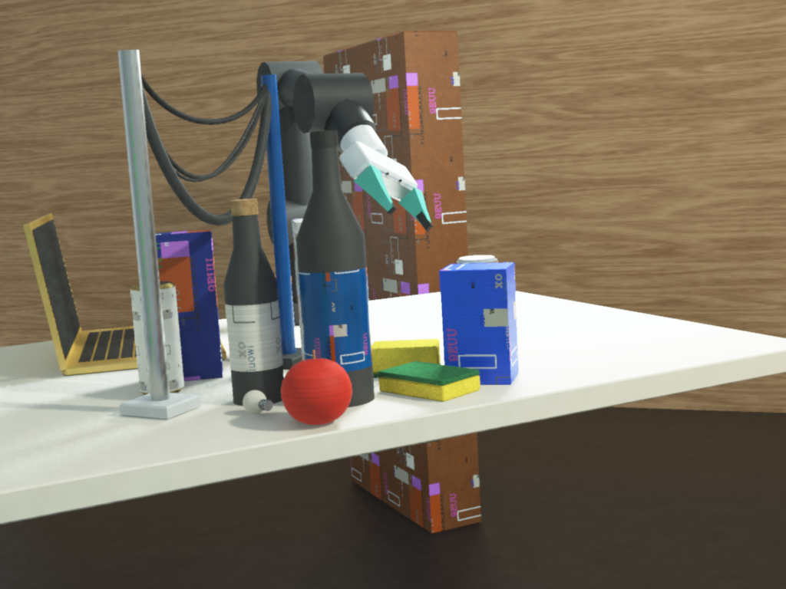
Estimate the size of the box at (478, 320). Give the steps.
True size ≈ 14.0 cm
Opposite edges: (476, 264), (481, 384)
Size in pixels = √((481 - 476)² + (384 - 264)²) = 120 px
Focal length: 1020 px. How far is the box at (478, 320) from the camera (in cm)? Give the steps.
Distance = focal length × true size / size in pixels = 1020 × 14.0 / 120 = 119.0 cm
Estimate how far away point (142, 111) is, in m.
1.101
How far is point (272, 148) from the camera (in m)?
1.332
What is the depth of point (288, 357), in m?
1.344
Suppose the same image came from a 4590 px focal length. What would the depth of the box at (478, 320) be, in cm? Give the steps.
Distance = focal length × true size / size in pixels = 4590 × 14.0 / 120 = 535.5 cm
